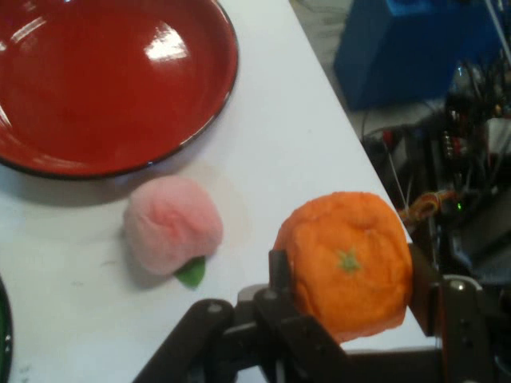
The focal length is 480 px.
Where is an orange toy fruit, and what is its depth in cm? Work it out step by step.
Location: (343, 241)
Endpoints: (323, 196), (371, 335)
Size in pixels = sqrt((371 - 323)^2 + (335 - 196)^2) = 147 px
Real size ≈ 5.3 cm
Distance from the camera = focal length * real size / size in pixels = 480 * 5.3 / 147 = 17.3 cm
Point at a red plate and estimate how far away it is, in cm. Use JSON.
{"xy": [112, 83], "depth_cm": 44.2}
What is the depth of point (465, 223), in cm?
72.9
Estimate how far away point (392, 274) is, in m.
0.161
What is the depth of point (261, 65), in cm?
47.5
